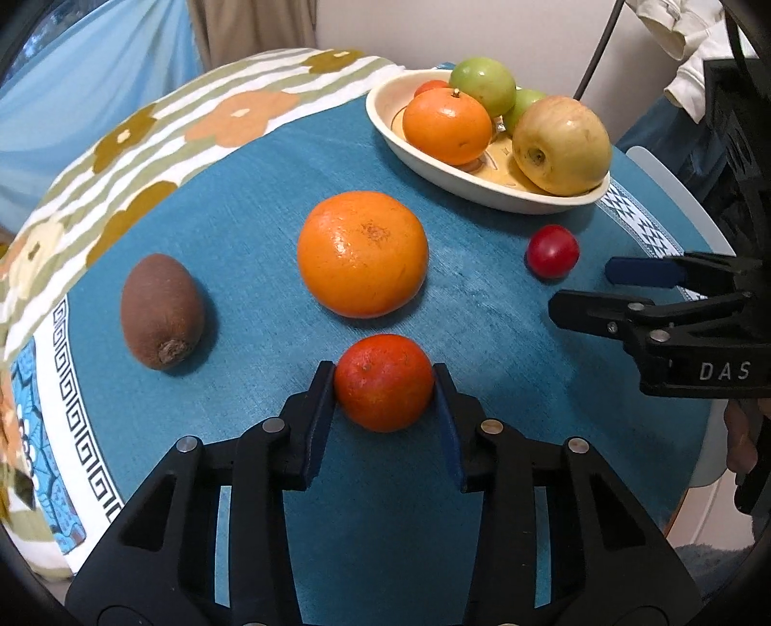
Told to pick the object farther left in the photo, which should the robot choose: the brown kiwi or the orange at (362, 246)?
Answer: The brown kiwi.
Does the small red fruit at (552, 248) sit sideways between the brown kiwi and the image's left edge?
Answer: No.
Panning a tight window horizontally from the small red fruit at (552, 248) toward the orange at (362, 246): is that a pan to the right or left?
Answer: Left.
